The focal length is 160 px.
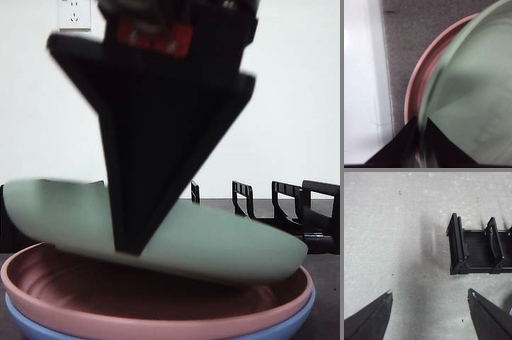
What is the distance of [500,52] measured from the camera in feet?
0.502

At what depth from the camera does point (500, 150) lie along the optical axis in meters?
0.178

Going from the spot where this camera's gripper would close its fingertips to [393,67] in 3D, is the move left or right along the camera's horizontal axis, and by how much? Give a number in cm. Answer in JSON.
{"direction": "left", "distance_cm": 3.3}

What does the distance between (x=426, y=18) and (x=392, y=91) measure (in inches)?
3.62

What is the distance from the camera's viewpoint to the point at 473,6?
19.0cm

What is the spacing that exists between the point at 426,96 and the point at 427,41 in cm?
8.0

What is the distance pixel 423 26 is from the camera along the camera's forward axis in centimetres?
17.9

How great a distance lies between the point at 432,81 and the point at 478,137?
84mm

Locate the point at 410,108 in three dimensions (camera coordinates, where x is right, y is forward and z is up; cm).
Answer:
(-1.8, 16.3, -2.6)

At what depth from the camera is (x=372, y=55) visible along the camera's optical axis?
0.172 m

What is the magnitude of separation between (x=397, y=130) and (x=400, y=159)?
123 mm

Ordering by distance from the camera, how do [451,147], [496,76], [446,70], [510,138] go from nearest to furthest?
[451,147], [446,70], [496,76], [510,138]

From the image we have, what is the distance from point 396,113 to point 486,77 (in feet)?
0.345

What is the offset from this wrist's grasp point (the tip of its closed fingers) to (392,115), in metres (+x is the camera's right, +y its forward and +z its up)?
(-0.036, 0.060, -0.008)

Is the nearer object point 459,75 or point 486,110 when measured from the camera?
point 459,75

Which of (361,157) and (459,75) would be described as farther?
(361,157)

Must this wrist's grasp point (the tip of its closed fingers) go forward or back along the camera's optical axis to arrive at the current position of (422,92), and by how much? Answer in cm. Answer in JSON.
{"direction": "forward", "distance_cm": 4.5}

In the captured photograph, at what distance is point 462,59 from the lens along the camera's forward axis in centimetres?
13.4

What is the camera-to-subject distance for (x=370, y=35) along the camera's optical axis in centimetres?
16.7

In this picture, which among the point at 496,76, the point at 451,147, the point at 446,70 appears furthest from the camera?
the point at 496,76

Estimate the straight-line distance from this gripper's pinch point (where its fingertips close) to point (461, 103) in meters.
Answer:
0.046

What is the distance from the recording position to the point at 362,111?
7.00 inches

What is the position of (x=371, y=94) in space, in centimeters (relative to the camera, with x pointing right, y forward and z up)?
(-6.3, 17.4, -1.2)

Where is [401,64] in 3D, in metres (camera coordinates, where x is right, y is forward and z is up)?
(-0.030, 0.177, 0.022)

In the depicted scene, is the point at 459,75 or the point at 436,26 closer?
the point at 459,75

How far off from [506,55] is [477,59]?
0.036m

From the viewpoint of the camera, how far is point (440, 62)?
13.0 cm
